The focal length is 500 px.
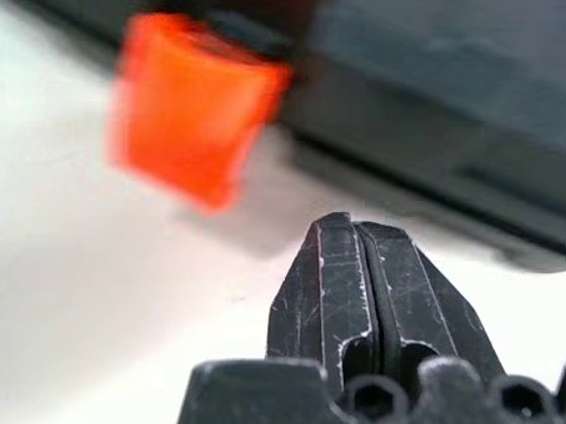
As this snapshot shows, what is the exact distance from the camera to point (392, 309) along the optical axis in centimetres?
6.5

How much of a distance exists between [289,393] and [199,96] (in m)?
0.066

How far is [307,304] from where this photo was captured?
6.9 cm

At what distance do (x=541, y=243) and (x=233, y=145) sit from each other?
0.258 feet

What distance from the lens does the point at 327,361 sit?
0.058 metres

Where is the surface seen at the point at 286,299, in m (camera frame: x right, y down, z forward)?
(0.001, 0.013, 0.072)

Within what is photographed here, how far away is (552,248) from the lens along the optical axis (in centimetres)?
11.9

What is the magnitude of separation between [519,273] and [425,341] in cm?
10.0

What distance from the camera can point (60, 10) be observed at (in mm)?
131

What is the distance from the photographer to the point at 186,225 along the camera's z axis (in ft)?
0.450

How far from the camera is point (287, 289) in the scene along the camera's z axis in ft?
0.241

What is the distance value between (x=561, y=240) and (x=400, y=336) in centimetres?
7.3

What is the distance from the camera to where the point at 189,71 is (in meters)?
0.096

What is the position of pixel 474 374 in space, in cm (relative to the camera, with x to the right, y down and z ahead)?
(2.1, 1.8, 5.2)

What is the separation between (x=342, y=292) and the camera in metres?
0.069

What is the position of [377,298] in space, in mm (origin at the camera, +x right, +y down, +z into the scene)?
(14, 12, 69)
